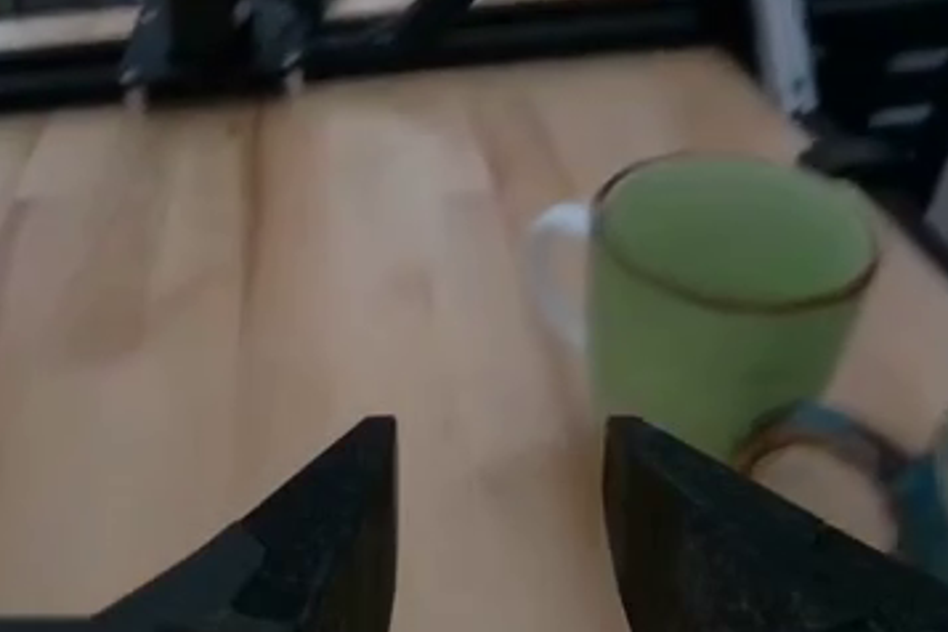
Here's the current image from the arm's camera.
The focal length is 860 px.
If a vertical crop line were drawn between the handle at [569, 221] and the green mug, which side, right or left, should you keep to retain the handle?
Left

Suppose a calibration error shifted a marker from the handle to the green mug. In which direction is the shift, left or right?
Right

